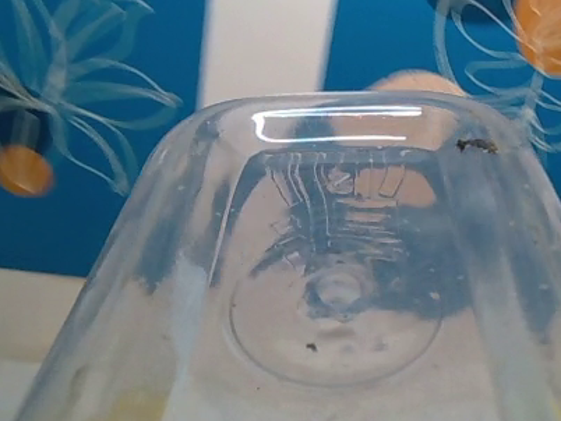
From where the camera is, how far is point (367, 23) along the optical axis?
0.552 meters

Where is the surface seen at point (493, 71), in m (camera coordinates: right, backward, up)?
(0.230, -0.570, 0.150)

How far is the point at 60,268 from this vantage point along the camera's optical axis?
69.0 centimetres

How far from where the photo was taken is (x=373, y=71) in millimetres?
575

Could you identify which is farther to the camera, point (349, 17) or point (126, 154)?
point (126, 154)

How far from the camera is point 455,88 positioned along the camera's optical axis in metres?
0.580

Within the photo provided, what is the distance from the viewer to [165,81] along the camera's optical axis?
1.924 ft

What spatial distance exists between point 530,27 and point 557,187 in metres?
0.197

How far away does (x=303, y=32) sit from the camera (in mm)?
558

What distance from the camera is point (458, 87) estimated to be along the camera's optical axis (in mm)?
579

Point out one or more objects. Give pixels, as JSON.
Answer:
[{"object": "clear bottle", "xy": [332, 325]}]

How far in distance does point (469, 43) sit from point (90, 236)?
483 millimetres

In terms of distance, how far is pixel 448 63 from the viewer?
567mm

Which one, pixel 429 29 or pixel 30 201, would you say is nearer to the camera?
pixel 429 29

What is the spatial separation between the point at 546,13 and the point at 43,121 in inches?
21.42

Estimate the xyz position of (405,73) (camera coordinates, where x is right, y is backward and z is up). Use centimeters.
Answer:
(13.4, -57.4, 14.7)

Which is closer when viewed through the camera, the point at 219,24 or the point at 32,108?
the point at 219,24

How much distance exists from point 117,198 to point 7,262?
164 millimetres
